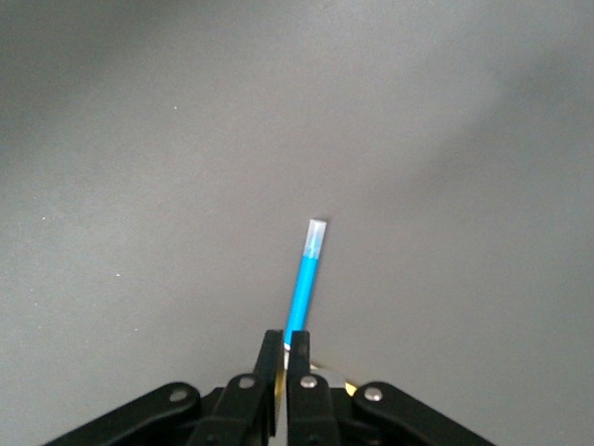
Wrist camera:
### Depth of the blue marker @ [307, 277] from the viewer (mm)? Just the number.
378

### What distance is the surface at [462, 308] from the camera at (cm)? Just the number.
39.8

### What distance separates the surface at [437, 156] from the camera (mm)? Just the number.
364

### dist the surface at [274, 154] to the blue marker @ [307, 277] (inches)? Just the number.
4.8

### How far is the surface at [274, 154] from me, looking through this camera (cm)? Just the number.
35.7

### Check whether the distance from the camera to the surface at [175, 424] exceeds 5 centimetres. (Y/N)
Y

